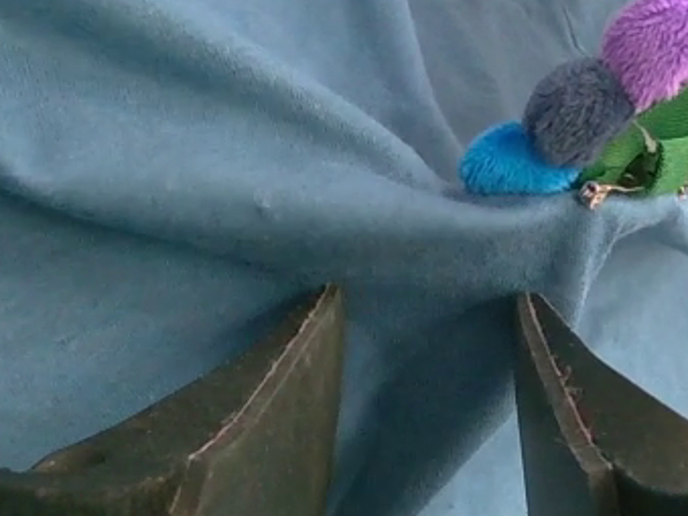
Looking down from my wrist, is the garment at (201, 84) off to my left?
yes

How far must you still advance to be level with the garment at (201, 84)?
36 mm from the fingertips.

